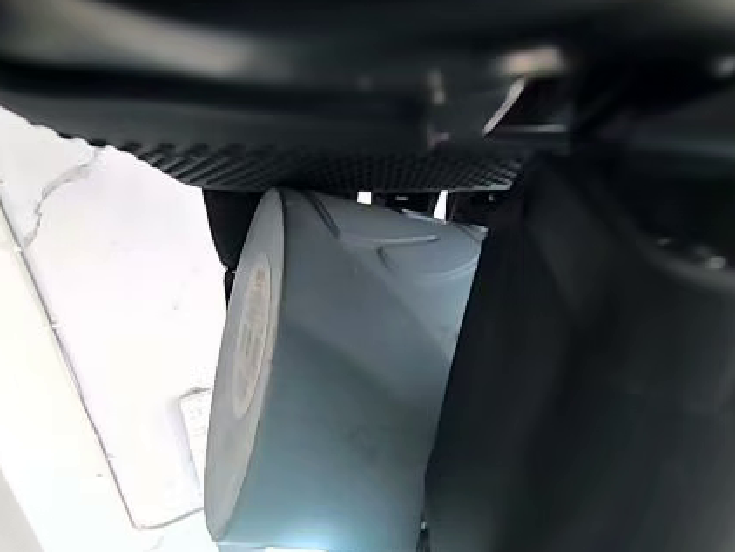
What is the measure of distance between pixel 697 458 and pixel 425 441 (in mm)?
39

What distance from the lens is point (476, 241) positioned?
94 mm

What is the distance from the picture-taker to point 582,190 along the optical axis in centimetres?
5.1

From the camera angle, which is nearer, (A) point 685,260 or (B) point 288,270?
(A) point 685,260

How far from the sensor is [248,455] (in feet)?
0.245

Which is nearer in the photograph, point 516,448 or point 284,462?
point 516,448

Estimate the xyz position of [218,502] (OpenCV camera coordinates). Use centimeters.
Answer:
(-2.5, 3.8, 8.2)

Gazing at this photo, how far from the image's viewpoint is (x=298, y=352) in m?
0.074

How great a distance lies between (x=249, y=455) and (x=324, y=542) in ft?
0.062

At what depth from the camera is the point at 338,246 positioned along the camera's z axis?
8.4 cm

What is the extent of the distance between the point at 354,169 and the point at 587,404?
0.143ft

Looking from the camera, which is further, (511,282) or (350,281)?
(350,281)

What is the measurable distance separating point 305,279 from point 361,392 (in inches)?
0.74

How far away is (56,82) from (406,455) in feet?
0.208

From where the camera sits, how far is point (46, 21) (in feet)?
0.160

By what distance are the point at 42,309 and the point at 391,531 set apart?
0.888 m

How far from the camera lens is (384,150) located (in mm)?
64

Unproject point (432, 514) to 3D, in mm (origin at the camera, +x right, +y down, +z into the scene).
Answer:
(9, 33, 68)

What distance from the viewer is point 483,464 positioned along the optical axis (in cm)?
5.8

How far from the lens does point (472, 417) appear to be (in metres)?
0.061

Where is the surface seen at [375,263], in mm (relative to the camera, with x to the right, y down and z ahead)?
(1, -2, 84)
